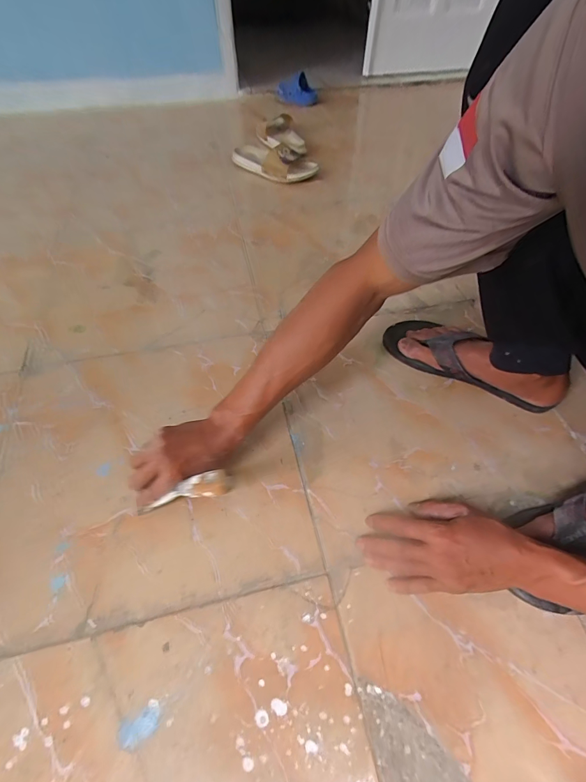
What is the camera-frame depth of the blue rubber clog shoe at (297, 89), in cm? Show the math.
Opposite edges: (281, 101), (310, 86)
Actual size parallel to the image plane: about 11.8 cm
Size in the image = sqrt((310 - 281)^2 + (101 - 86)^2) = 33 px
Focal length: about 360 px
Depth = focal length * actual size / size in the image = 360 * 11.8 / 33 = 128.7 cm
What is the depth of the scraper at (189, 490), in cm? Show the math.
Opposite edges: (138, 509), (229, 488)
Actual size parallel to the image plane: about 10.7 cm
Size in the image = sqrt((229 - 138)^2 + (509 - 488)^2) = 93 px
Depth = focal length * actual size / size in the image = 360 * 10.7 / 93 = 41.4 cm
